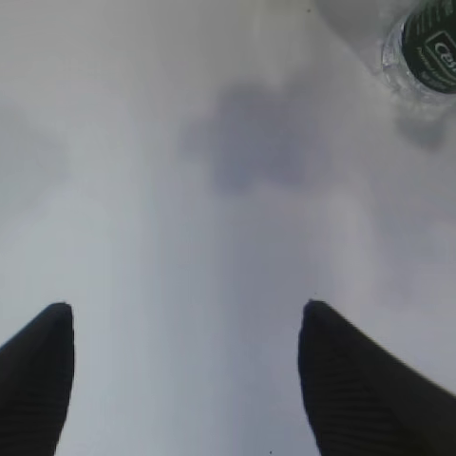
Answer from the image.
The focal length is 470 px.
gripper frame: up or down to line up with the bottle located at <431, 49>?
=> up
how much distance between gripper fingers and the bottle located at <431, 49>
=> 8.6 inches
